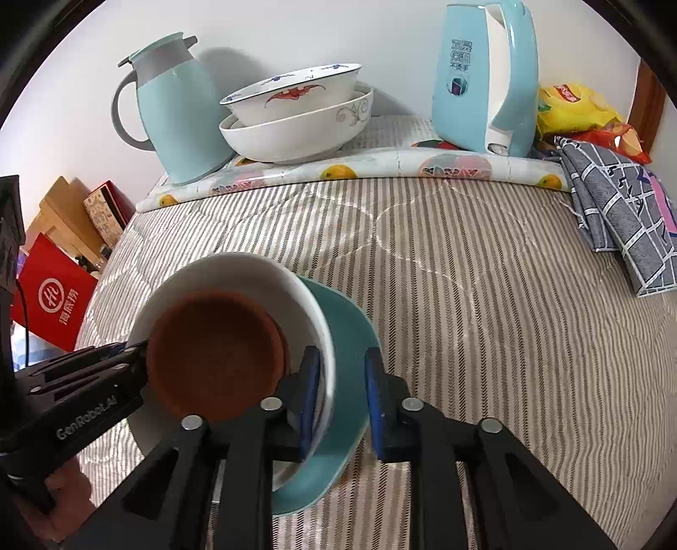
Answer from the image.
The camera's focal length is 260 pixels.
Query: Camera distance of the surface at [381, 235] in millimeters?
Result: Around 218mm.
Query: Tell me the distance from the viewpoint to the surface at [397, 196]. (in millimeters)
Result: Around 240mm.
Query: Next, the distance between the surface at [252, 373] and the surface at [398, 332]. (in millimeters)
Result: Around 99mm.
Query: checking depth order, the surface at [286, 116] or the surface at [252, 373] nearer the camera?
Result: The surface at [252, 373].
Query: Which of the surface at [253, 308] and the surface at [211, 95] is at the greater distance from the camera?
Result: The surface at [211, 95].
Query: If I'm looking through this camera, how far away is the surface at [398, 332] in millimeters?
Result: Around 173mm.
